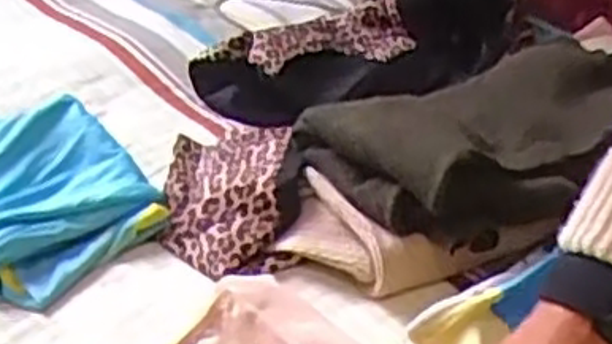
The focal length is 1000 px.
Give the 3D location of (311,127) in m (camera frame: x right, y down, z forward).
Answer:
(0.004, -0.034, 0.760)

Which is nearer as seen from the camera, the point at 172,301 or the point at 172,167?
the point at 172,301

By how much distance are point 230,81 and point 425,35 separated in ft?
0.618

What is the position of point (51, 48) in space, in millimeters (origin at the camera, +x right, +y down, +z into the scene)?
(-245, -119, 969)

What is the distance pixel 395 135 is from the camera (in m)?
0.697

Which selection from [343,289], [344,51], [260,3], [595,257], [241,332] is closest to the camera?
[595,257]

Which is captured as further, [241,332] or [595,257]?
[241,332]

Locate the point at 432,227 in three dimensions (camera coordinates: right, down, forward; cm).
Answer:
(8.5, 3.8, 67.6)

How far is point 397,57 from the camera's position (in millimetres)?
927

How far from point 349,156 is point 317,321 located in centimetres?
13.2

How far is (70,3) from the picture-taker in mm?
1071

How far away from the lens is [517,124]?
2.546 ft

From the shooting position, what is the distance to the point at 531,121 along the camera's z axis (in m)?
0.781

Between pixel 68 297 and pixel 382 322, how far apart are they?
22.5 centimetres

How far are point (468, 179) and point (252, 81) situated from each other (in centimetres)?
28.9

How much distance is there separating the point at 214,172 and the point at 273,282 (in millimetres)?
134

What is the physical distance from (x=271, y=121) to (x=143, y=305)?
0.246 metres

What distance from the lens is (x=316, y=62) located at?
89.6 centimetres

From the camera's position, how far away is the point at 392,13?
967 millimetres

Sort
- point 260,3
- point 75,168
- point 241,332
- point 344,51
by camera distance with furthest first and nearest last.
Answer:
point 260,3 > point 344,51 > point 75,168 > point 241,332

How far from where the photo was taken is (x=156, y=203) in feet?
2.498

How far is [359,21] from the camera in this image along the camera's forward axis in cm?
95.9
